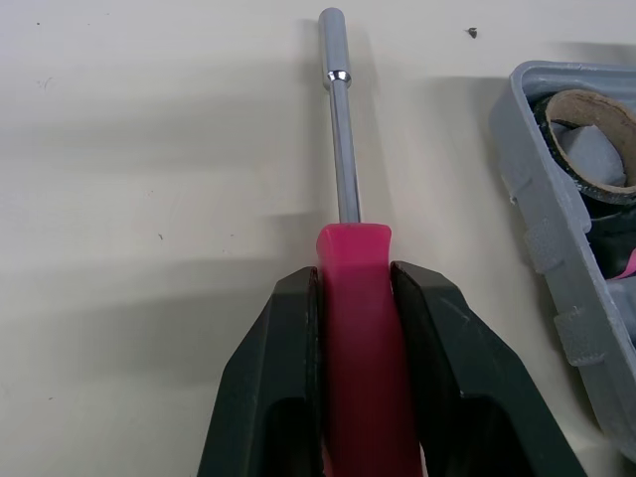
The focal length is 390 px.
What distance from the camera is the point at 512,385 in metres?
0.060

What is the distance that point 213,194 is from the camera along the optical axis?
113mm

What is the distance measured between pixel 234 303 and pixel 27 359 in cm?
4.8

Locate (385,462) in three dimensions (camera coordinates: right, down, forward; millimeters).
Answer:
(12, 42, 73)

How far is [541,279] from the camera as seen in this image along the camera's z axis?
12.1cm

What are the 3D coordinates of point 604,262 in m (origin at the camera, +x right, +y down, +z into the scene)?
(0.083, 0.007, 0.112)

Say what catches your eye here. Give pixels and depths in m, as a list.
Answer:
- nut driver (348, 249): 0.091 m

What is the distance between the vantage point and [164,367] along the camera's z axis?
94 millimetres

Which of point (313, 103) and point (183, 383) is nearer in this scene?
point (183, 383)

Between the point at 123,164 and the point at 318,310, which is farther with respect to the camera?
the point at 123,164

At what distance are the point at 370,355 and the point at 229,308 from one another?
0.134 feet

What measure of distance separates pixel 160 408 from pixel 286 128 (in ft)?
0.285

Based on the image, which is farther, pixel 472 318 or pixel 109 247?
pixel 109 247

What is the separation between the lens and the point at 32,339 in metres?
0.092

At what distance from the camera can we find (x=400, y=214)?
0.394 feet

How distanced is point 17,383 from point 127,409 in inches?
0.99

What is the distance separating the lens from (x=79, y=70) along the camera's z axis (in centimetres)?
12.2

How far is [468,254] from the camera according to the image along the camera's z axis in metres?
0.120
